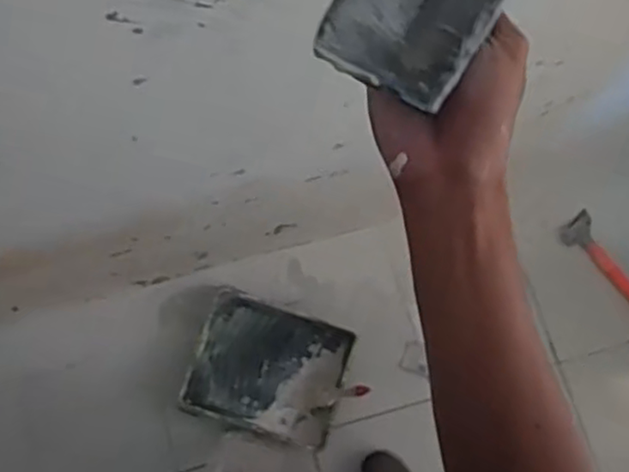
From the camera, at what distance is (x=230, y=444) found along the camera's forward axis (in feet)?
4.660

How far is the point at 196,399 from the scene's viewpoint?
4.961ft

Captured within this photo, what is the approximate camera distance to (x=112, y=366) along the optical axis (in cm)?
159.9

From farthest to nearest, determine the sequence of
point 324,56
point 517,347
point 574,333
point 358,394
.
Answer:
point 574,333 > point 358,394 > point 517,347 > point 324,56

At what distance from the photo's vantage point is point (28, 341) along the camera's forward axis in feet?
5.110

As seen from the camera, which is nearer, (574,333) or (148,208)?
(148,208)

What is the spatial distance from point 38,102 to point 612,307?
1336 millimetres

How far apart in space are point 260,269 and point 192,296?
177mm

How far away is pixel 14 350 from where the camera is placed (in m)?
1.555

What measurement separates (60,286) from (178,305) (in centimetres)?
27.0

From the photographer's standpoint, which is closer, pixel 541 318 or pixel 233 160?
pixel 233 160

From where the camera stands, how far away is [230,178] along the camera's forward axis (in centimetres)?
117.5

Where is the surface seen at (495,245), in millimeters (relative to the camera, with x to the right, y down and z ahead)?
(97, 6, 369)

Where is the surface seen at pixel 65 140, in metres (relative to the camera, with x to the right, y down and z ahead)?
(-0.322, -0.123, 0.892)

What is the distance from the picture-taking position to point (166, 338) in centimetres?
160.7

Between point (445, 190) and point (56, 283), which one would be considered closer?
point (445, 190)

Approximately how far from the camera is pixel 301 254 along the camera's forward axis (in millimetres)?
1601

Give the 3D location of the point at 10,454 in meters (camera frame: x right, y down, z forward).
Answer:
(-0.688, 0.495, 1.534)

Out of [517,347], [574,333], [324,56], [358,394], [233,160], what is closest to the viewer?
[324,56]

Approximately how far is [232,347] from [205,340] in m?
0.064

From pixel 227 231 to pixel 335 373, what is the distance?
405 millimetres

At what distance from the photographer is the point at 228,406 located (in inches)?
59.40

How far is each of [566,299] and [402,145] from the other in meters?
1.423
